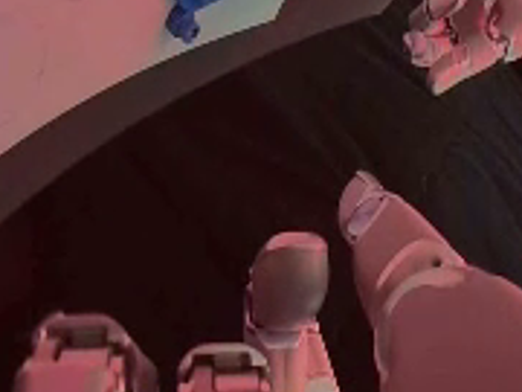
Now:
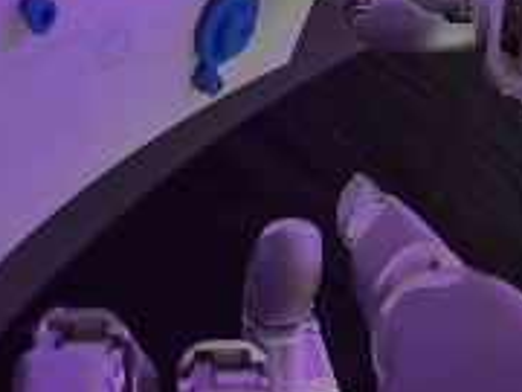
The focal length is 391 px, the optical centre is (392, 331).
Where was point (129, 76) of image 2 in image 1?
[96, 11]
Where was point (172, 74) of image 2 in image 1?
[145, 13]
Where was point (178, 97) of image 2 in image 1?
[150, 39]
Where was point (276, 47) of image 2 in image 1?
[262, 2]
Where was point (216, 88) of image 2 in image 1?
[191, 35]
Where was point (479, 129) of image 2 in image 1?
[468, 120]
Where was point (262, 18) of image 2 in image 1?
out of view
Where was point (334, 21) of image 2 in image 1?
out of view
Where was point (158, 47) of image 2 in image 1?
out of view
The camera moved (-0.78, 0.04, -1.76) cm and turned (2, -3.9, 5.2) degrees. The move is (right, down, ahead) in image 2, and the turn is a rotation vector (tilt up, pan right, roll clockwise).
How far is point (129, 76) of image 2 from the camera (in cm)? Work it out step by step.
Same point in image 1: (96, 11)
Lens distortion: too large to triangulate
Estimated depth ≈ 19.4 cm
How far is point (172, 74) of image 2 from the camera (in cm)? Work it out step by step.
Same point in image 1: (145, 13)
Lens distortion: too large to triangulate
Estimated depth ≈ 23.2 cm
